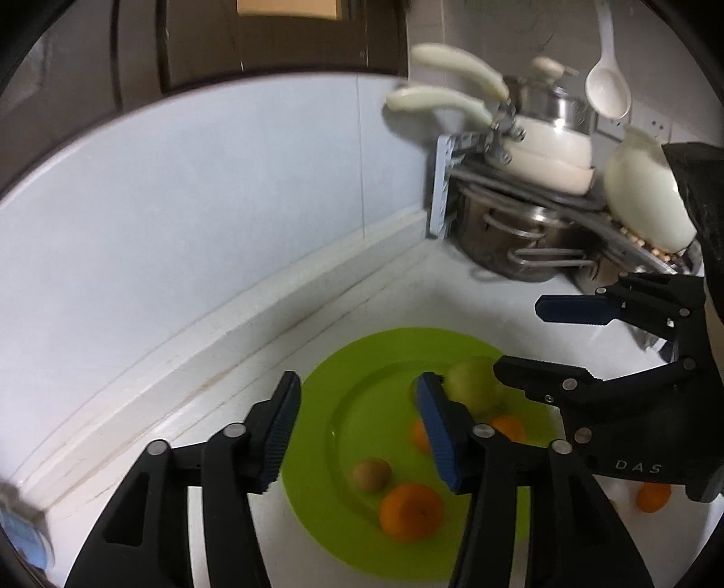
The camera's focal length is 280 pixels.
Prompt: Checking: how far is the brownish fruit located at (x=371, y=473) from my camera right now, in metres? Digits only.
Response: 0.162

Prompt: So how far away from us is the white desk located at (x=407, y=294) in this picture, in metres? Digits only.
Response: 0.337

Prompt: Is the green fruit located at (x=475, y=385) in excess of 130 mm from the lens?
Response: Yes

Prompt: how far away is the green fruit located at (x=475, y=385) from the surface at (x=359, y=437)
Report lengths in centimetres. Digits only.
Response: 10.0

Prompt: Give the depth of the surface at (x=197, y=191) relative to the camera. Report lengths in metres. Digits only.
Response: 0.174

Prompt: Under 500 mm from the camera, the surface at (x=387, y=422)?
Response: Yes

